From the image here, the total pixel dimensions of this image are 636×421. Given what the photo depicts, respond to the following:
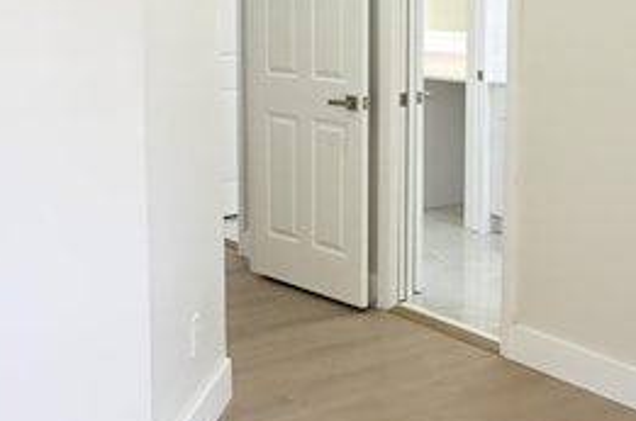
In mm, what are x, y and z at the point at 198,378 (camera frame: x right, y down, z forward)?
(-371, 518, 3280)

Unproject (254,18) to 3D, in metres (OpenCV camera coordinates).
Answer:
(-0.30, -0.92, 4.85)

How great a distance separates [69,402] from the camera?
2682 mm

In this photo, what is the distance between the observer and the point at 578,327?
147 inches

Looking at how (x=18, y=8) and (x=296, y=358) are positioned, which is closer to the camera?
(x=18, y=8)

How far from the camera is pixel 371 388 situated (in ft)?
12.3

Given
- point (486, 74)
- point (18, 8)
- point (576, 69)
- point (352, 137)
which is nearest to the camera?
point (18, 8)

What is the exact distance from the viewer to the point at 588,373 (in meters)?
3.69

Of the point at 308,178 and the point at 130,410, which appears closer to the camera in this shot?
the point at 130,410

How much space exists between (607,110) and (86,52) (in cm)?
181

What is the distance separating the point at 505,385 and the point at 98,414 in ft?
5.28

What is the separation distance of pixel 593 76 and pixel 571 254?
2.12ft

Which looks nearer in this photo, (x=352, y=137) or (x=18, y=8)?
(x=18, y=8)

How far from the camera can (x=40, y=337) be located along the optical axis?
261cm

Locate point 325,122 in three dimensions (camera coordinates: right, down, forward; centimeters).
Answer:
(3, -39, 458)

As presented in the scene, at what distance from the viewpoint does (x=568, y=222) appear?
369 cm

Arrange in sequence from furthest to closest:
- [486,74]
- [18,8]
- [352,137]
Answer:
[486,74] → [352,137] → [18,8]

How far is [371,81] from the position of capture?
175 inches

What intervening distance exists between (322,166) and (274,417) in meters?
1.46

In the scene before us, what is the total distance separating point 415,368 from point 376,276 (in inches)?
31.1

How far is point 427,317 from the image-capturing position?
4.49 meters

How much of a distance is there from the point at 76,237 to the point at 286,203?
7.61ft

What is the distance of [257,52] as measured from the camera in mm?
4874
